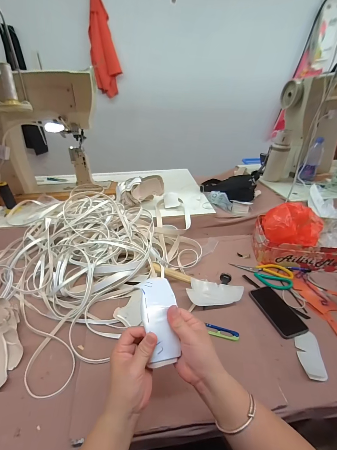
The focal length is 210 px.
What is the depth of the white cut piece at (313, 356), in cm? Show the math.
Edge pixels: (308, 331), (323, 382)
Physical size parallel to the image plane ≈ 12.3 cm
Size in the image = √((323 − 308)² + (382 − 331)²) = 53 px
Depth = focal length × physical size ÷ size in the image = 210 × 12.3 ÷ 53 = 48.7 cm
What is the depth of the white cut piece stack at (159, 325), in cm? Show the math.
Edge pixels: (156, 277), (164, 366)
Physical size parallel to the image plane ≈ 13.8 cm
Size in the image = √((164 − 156)² + (366 − 277)²) = 89 px
Depth = focal length × physical size ÷ size in the image = 210 × 13.8 ÷ 89 = 32.6 cm
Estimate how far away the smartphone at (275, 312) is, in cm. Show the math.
Edge pixels: (257, 288), (297, 336)
Physical size parallel to the image plane ≈ 17.2 cm
Size in the image = √((297 − 257)² + (336 − 288)²) = 62 px
Depth = focal length × physical size ÷ size in the image = 210 × 17.2 ÷ 62 = 58.3 cm
